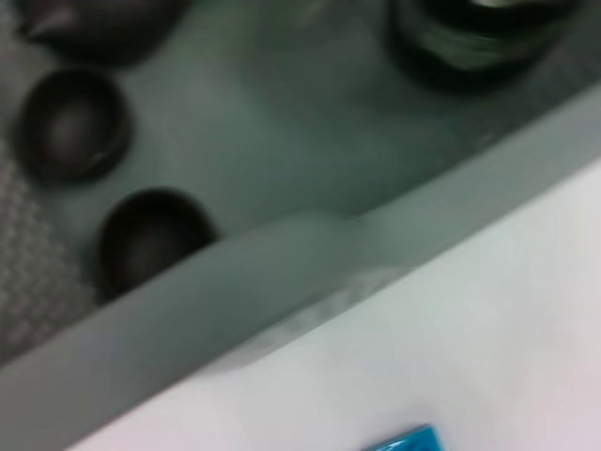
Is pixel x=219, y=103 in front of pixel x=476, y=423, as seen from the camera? no
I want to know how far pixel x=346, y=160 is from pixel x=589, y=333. They're about 0.121 metres apart.
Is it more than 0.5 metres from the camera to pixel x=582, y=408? no
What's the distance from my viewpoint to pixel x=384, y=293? 0.241 metres, roughly.
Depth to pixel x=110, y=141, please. About 0.255 metres.
